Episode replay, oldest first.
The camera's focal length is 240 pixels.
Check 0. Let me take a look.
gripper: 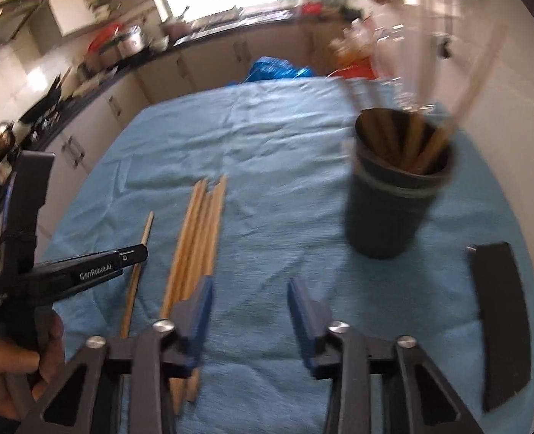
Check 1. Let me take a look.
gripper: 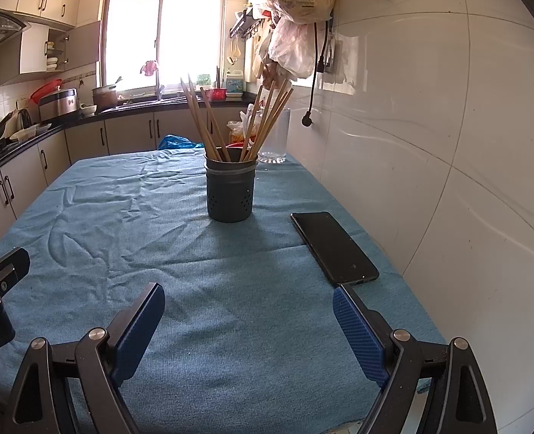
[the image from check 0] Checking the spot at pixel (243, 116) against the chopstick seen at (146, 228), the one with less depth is the chopstick seen at (146, 228).
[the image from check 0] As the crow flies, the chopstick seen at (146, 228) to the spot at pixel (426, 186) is twenty-seven centimetres.
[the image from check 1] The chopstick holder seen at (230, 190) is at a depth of thirty-four centimetres.
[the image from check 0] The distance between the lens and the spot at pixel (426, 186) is eleven centimetres.
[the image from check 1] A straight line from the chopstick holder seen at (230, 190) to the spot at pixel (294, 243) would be twelve centimetres long.
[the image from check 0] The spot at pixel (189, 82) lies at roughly one hundred twenty-five centimetres from the camera.
